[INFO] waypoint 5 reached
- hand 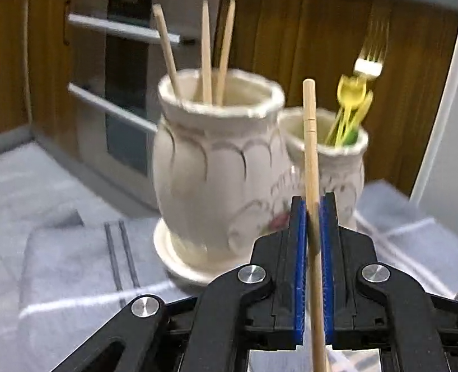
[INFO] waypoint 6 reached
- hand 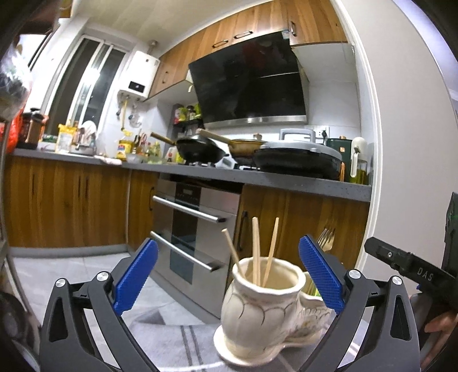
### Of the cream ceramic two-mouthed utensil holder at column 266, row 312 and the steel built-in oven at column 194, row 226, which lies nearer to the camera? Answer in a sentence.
Weighing the cream ceramic two-mouthed utensil holder at column 266, row 312 against the steel built-in oven at column 194, row 226 for camera distance, the nearer is the cream ceramic two-mouthed utensil holder.

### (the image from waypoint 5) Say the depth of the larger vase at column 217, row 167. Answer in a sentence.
Looking through the camera, the larger vase at column 217, row 167 is about 20.6 centimeters away.

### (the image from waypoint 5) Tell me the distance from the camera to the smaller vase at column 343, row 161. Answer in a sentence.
As far as I can tell, the smaller vase at column 343, row 161 is 24.2 centimeters from the camera.

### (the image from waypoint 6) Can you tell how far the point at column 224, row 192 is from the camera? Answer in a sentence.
The camera sees the point at column 224, row 192 at a depth of 68.0 centimeters.

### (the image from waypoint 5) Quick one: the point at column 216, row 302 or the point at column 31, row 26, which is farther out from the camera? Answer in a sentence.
Between the point at column 31, row 26 and the point at column 216, row 302, the more distant from the lens is the point at column 31, row 26.

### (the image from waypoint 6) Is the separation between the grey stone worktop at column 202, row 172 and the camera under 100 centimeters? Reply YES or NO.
YES

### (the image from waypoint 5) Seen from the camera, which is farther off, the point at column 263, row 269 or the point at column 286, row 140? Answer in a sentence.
Depth comparison of the point at column 263, row 269 and the point at column 286, row 140: the farther is the point at column 286, row 140.

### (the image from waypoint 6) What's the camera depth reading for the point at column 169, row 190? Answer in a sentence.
As far as I can tell, the point at column 169, row 190 is 90.6 centimeters from the camera.

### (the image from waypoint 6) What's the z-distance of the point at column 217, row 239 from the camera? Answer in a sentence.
Relative to the camera, the point at column 217, row 239 sits at a depth of 69.0 centimeters.

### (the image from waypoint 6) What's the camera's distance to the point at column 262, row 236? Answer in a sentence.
The point at column 262, row 236 has a depth from the camera of 57.2 centimeters.

